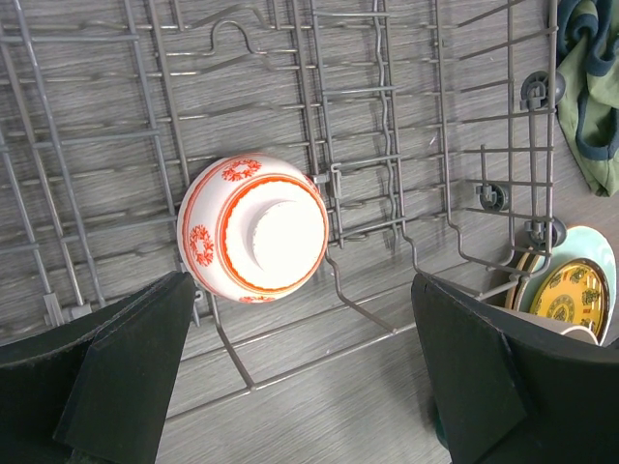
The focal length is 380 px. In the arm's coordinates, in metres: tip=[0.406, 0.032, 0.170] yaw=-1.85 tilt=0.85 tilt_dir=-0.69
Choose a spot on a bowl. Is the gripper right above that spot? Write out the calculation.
Bowl: at (252, 231)
Spot straight below the gripper: (238, 246)
Offset right in the image ≈ 0.006 m
Offset up in the image ≈ 0.010 m
Image right, in the arm's axes = (cos(yaw), sin(yaw)) = (cos(-1.85), sin(-1.85)) = (-0.276, -0.961)
Image up, in the arm's axes = (-sin(yaw), cos(yaw)) = (0.961, -0.276)
Move = offset right · image right + offset up · image up = 0.006 · (-0.276, -0.961) + 0.010 · (0.961, -0.276) = (0.008, -0.009) m
Target = tip + move = (0.406, 0.032) + (0.008, -0.009) = (0.414, 0.023) m
Length of the move = √(0.008² + (-0.009)²) = 0.012 m
Lined up (within 0.02 m)? 0.012 < 0.02, so yes
